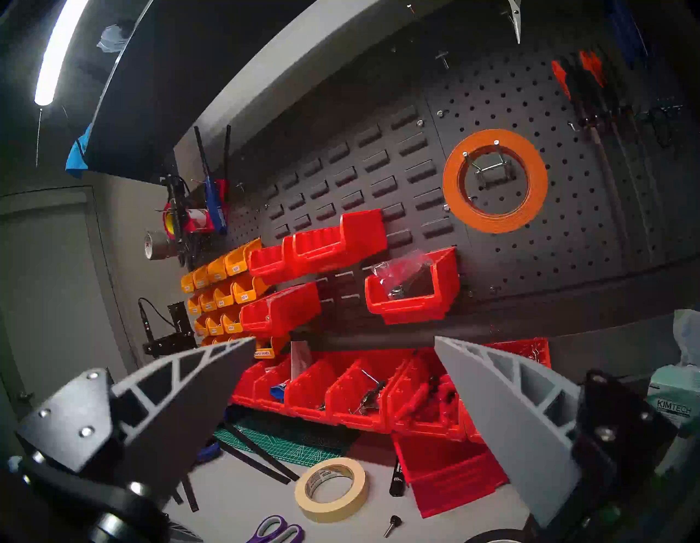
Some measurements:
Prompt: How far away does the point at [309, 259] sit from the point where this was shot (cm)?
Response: Roughly 41.0 centimetres from the viewpoint.

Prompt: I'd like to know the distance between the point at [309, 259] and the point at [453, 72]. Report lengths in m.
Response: Somewhere around 0.382 metres.

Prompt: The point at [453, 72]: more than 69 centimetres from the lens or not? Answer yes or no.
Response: no

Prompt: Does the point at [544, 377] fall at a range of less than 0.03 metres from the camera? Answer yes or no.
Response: no

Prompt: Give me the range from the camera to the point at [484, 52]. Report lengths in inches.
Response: The depth is 13.9 inches.

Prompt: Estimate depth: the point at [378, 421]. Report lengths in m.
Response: Maybe 0.368 metres.

